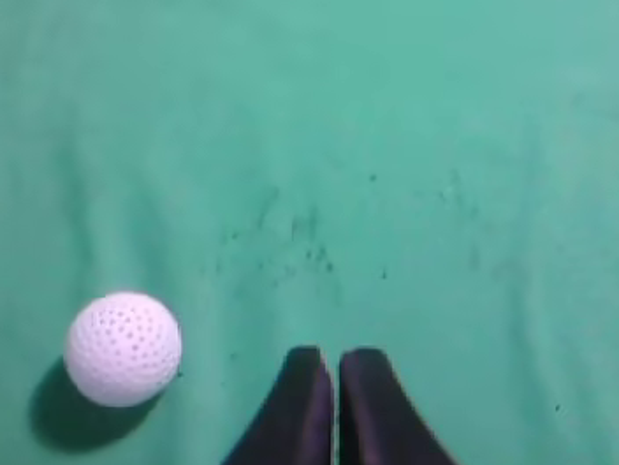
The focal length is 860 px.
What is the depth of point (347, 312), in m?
0.331
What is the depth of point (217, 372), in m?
0.324
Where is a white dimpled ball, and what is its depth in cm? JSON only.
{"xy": [125, 342], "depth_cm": 29.3}
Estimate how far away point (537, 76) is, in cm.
37.7
